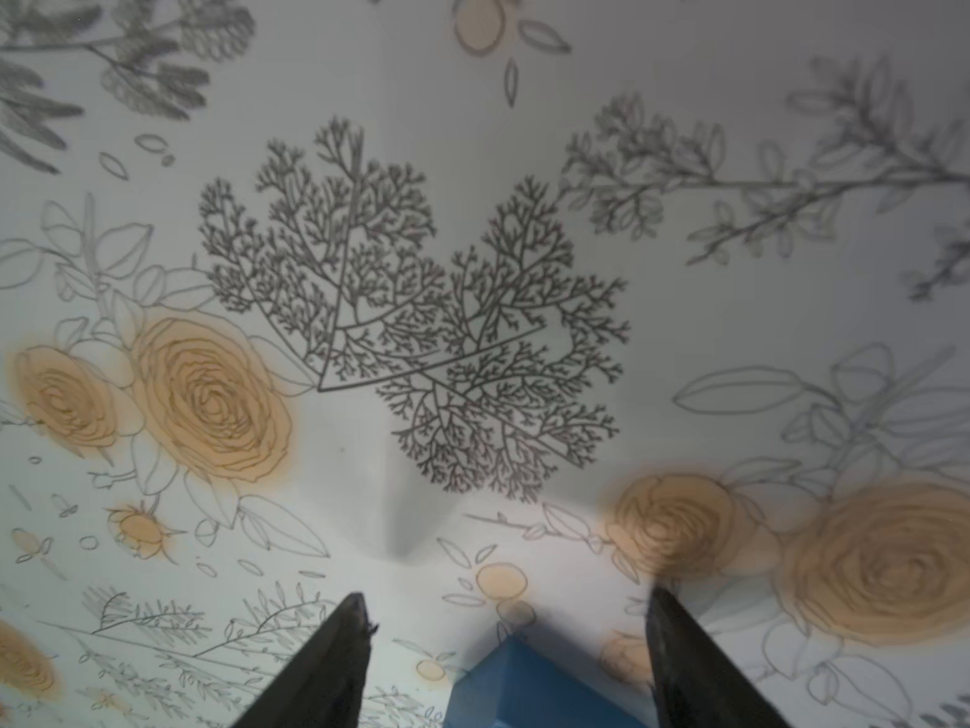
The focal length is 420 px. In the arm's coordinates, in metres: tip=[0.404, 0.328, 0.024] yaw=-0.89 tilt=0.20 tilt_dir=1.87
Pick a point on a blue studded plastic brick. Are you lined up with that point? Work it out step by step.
Blue studded plastic brick: pixel (518, 704)
Spot straight below the gripper: (509, 590)
Gap right in the image ≈ 0.005 m
Gap up in the image ≈ -0.018 m
Image right, in the arm's axes = (cos(yaw), sin(yaw)) = (cos(-0.89), sin(-0.89)) = (0.629, -0.777)
Image up, in the arm's axes = (-sin(yaw), cos(yaw)) = (0.777, 0.629)
Move = gap right * image right + gap up * image up = 0.005 * (0.629, -0.777) + (-0.018) * (0.777, 0.629) = (-0.011, -0.015) m
Target = tip + move = (0.404, 0.328) + (-0.011, -0.015) = (0.393, 0.313) m
Length of the move = sqrt((-0.011)^2 + (-0.015)^2) = 0.019 m
Lined up (within 0.02 m)? 0.019 < 0.02, so yes
